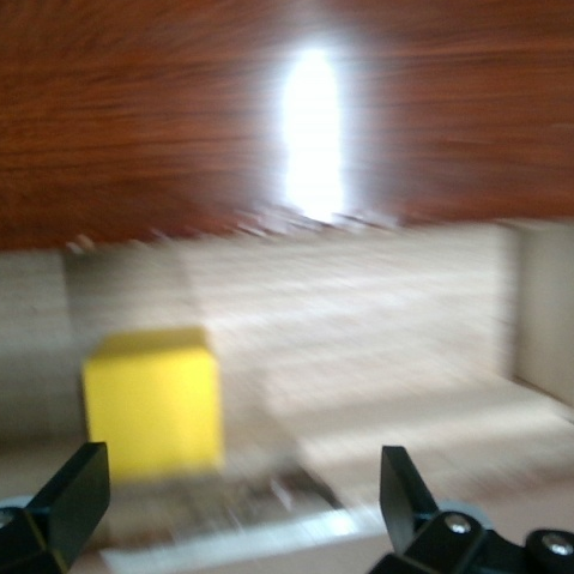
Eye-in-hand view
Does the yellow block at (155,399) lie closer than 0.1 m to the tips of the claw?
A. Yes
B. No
A
